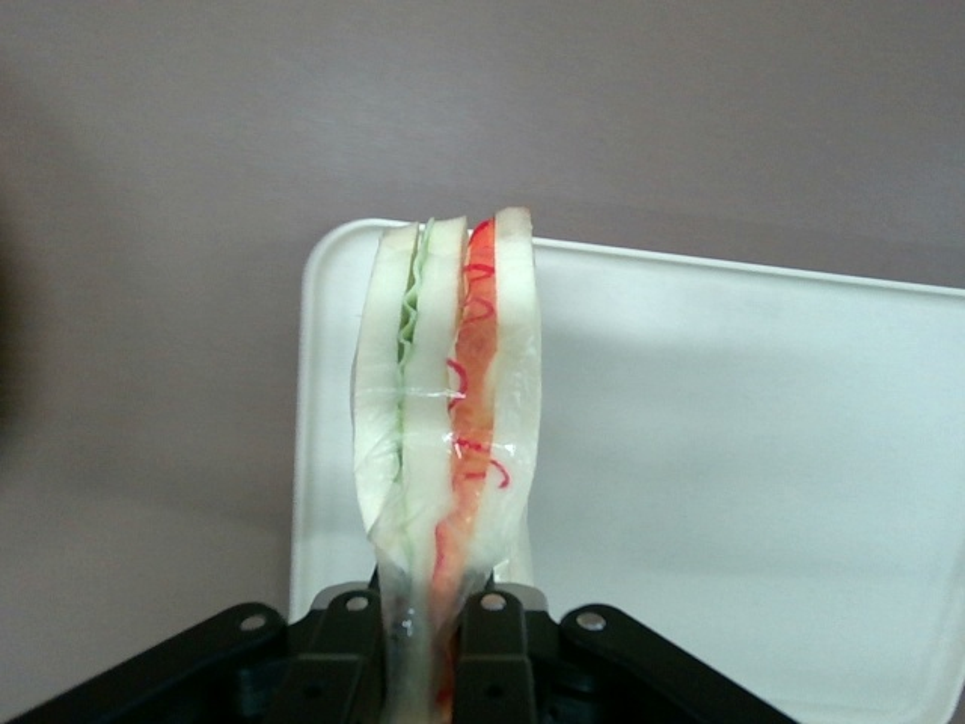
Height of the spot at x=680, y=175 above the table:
0.000 metres
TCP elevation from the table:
0.144 metres
